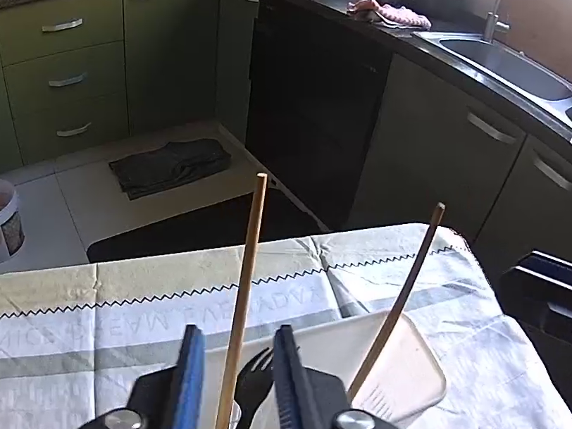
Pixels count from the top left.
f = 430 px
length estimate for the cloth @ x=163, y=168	474 mm
